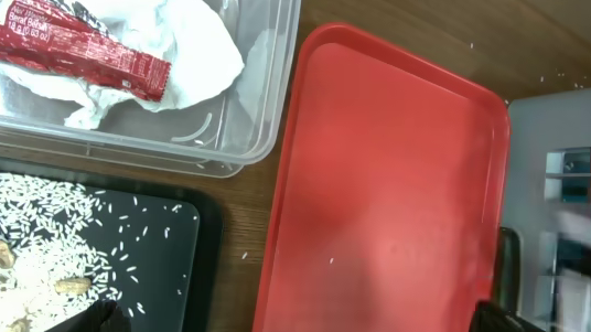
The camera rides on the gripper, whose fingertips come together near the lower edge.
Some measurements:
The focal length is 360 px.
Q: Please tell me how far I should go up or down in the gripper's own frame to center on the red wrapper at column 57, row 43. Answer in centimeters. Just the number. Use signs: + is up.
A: 5.9
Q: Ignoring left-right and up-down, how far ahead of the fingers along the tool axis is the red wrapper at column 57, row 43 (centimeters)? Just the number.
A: 15.7
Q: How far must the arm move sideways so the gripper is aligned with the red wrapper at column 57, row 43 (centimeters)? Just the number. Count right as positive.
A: -14.3
